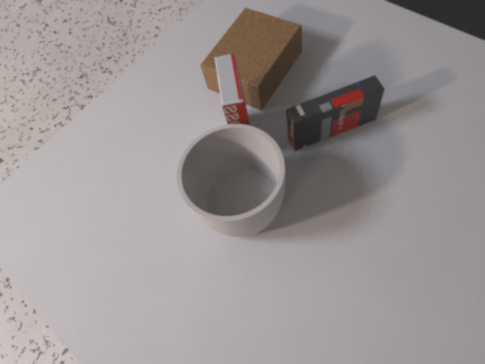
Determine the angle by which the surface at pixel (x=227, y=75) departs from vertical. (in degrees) 90
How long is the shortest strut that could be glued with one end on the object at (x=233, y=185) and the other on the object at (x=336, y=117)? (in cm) 2.3
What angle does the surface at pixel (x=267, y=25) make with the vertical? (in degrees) 90
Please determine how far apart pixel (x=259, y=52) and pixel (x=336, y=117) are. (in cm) 8.0
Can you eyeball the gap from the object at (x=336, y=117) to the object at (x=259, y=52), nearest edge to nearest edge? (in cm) 3.3
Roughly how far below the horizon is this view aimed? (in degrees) 63
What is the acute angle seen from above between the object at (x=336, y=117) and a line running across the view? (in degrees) 20
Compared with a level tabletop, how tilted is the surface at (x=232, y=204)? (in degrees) 0
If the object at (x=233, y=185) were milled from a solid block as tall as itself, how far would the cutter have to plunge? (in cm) 4.5
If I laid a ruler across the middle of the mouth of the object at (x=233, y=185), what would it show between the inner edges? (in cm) 5.9
